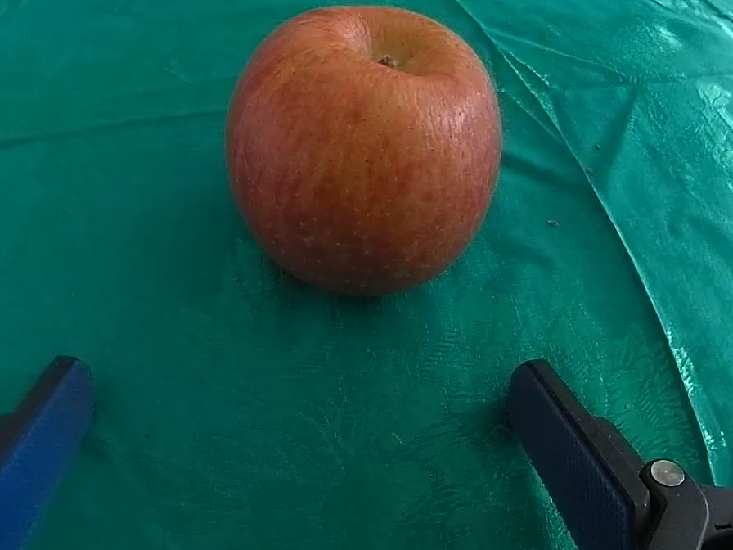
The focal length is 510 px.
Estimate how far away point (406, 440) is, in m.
0.105
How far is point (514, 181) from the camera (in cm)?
15.0
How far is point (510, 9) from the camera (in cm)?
21.5
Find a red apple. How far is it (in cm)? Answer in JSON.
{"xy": [363, 131], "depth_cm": 8.8}
